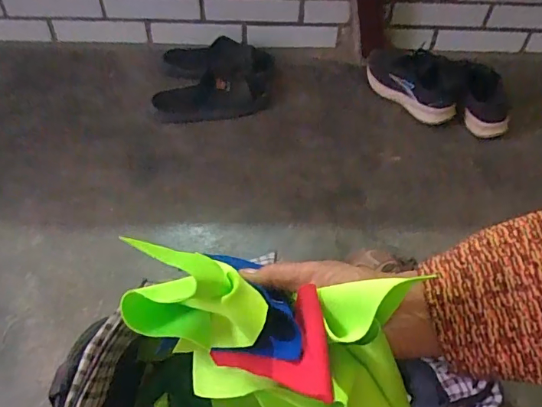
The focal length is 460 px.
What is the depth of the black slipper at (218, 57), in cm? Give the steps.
Opposite edges: (165, 65), (270, 54)
Physical span parallel to the image plane ≈ 25.6 cm
Apparent span = √((270 − 165)² + (65 − 54)²) = 106 px
Depth = focal length × physical span ÷ apparent span = 460 × 25.6 ÷ 106 = 111.1 cm
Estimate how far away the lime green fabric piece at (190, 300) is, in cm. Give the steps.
Opposite edges: (123, 295), (264, 326)
Physical span parallel to the image plane ≈ 9.2 cm
Apparent span = √((264 − 123)² + (326 − 295)²) = 144 px
Depth = focal length × physical span ÷ apparent span = 460 × 9.2 ÷ 144 = 29.4 cm
